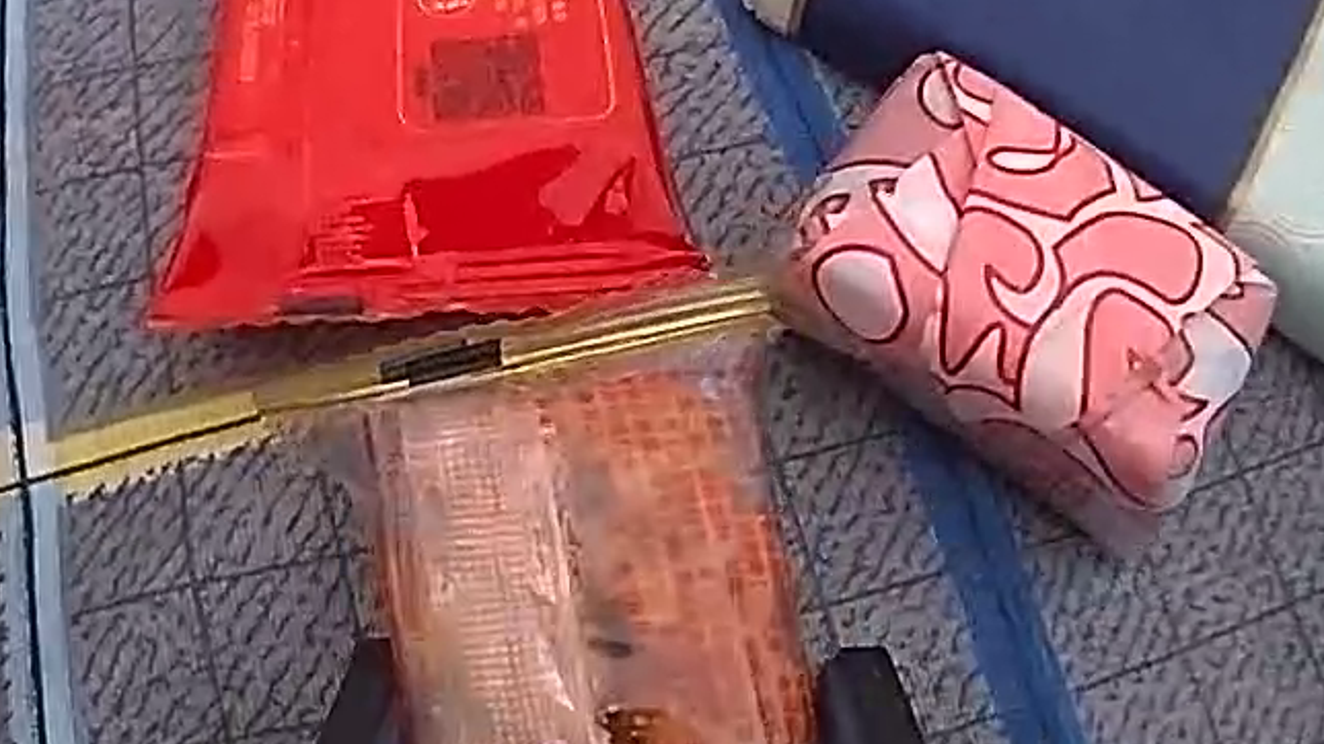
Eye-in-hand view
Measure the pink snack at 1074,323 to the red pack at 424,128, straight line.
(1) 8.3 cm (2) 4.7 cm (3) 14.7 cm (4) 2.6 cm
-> 1
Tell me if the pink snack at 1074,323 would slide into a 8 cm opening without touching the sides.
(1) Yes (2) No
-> 1
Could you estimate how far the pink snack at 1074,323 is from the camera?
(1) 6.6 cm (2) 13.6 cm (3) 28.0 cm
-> 2
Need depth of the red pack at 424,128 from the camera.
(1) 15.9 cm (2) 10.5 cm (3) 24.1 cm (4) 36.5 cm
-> 1
